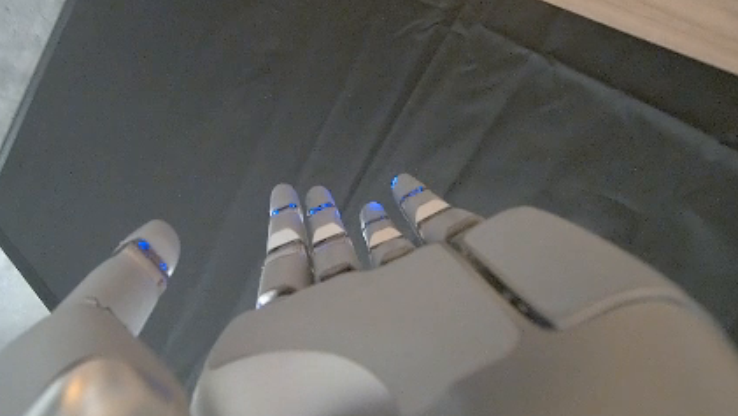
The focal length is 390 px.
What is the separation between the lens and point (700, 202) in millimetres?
448

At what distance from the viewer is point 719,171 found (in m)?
0.441

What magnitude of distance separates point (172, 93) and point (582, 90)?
62.4 cm

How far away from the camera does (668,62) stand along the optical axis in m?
0.443

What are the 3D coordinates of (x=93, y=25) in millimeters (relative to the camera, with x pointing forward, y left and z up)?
(721, 564, 342)

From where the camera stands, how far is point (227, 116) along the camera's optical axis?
62.2 cm

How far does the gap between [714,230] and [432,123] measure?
1.001 ft

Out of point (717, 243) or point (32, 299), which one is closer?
point (717, 243)

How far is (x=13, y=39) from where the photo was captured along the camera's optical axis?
70.4 centimetres

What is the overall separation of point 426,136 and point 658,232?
0.265m

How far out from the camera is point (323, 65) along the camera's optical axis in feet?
1.858

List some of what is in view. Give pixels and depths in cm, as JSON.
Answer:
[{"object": "dark curtain", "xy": [475, 153], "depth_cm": 51.0}]

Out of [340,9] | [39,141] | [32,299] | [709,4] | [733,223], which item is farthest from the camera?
[32,299]

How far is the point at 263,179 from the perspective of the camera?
0.606 metres

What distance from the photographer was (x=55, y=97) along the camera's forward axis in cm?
75.3

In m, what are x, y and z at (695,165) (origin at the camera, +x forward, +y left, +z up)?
(0.446, -0.333, 0.043)

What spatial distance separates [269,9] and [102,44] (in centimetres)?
39.2

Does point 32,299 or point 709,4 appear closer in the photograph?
point 709,4
